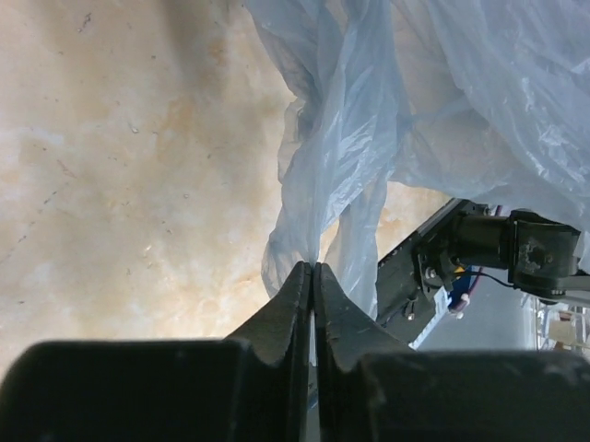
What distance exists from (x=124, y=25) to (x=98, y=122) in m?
0.052

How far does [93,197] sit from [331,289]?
14.2cm

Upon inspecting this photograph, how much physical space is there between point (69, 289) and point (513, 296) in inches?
27.96

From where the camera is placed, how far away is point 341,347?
7.4 cm

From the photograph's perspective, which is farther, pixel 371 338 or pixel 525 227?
pixel 525 227

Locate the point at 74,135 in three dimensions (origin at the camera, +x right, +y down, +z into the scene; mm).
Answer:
(-104, -40, 191)

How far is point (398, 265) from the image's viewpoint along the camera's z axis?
40.7 cm

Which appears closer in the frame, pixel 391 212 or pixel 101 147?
pixel 101 147

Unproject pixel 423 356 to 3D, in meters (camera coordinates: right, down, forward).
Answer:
(0.011, 0.011, 0.032)

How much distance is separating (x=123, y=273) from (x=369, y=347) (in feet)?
0.563

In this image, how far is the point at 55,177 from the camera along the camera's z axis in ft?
0.614

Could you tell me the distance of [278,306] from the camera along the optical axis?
10.1 centimetres

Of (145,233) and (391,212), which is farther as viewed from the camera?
(391,212)

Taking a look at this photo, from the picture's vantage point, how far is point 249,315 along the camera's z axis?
0.904 ft

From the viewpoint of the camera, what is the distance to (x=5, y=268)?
0.579 feet

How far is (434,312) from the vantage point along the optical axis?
0.467 m

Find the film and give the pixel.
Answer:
[467,100]

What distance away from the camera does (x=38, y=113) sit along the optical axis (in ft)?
0.590
